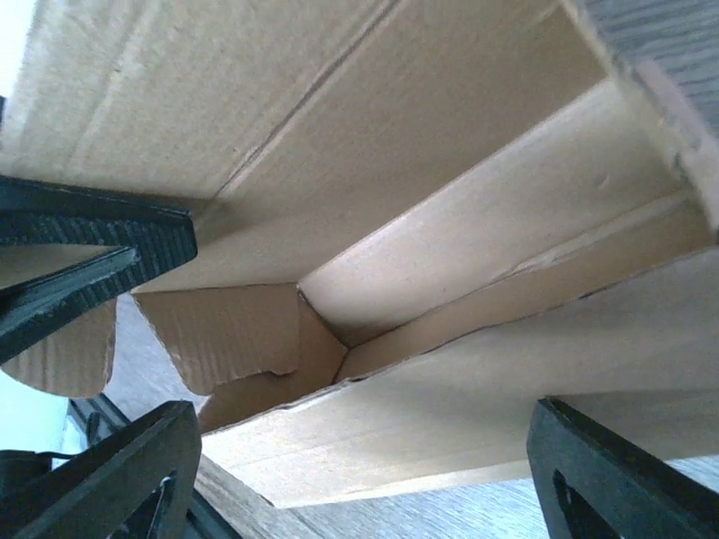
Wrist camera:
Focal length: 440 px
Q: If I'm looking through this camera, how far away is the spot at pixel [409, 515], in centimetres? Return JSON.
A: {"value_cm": 20.7}
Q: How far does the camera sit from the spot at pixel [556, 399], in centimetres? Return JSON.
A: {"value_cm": 9.4}
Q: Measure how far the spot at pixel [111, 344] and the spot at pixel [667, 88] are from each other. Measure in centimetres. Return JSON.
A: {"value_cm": 22.4}
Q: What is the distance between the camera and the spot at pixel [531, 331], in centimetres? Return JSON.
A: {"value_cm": 8.5}
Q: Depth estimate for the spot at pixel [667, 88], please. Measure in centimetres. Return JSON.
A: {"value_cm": 15.4}
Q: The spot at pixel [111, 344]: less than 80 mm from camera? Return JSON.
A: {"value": false}
